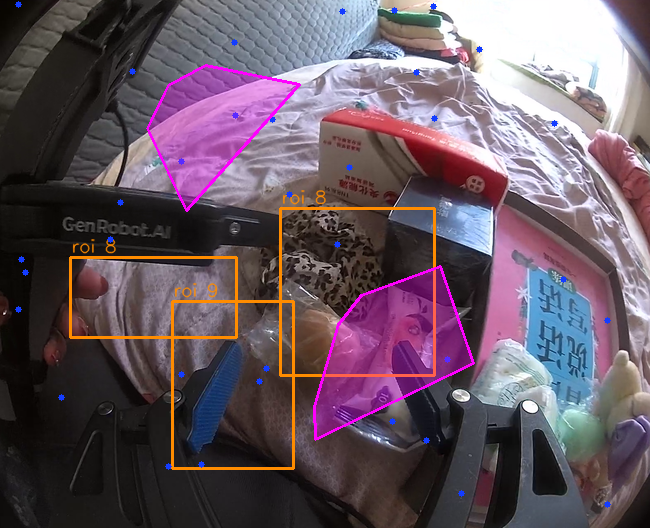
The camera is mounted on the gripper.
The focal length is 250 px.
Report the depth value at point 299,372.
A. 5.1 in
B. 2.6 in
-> A. 5.1 in
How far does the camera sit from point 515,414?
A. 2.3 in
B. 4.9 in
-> A. 2.3 in
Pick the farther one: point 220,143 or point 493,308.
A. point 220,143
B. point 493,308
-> A. point 220,143
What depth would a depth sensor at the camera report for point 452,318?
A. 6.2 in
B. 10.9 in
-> A. 6.2 in
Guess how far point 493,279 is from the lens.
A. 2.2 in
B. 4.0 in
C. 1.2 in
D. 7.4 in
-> D. 7.4 in
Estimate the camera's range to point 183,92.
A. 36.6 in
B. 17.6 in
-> B. 17.6 in
